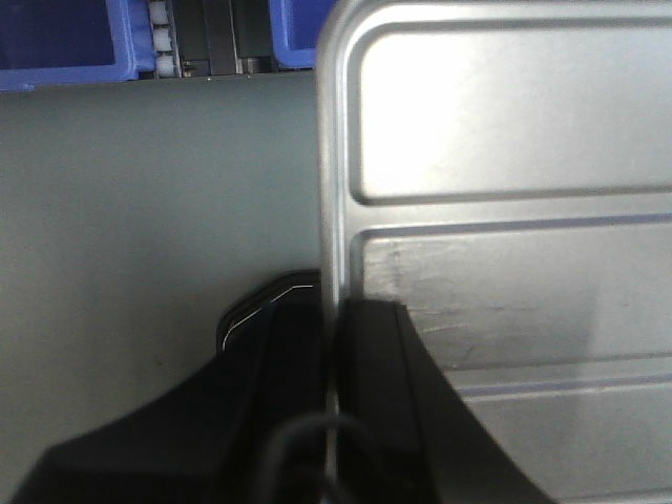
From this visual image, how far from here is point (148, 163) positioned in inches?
35.51

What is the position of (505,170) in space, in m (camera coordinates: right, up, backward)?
(0.044, 0.014, -0.128)

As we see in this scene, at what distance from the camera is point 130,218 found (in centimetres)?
91.9

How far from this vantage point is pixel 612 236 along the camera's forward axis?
134 mm

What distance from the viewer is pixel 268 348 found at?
94 mm

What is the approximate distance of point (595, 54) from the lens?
4.74 inches

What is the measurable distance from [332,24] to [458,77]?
3.3 centimetres

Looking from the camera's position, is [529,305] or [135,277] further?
[135,277]

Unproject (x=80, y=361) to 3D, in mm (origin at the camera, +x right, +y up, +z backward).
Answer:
(-451, -247, -968)

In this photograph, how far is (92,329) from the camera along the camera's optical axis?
957 millimetres

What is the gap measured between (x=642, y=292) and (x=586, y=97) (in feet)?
0.180

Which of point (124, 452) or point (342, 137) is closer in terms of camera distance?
point (124, 452)

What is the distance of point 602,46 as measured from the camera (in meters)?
0.120

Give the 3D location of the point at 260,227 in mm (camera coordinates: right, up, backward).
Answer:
(-114, 2, -929)

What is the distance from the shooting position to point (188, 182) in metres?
0.910

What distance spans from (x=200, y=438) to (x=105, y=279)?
0.959 meters

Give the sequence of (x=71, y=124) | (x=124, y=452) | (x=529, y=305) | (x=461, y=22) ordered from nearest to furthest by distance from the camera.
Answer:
(x=124, y=452) < (x=461, y=22) < (x=529, y=305) < (x=71, y=124)

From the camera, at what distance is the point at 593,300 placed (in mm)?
138

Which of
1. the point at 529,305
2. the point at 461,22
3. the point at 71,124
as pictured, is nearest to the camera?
the point at 461,22

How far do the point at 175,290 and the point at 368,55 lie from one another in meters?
0.889

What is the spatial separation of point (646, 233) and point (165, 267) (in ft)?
2.897

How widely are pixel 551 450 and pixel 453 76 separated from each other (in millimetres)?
108

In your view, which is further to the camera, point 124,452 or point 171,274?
point 171,274
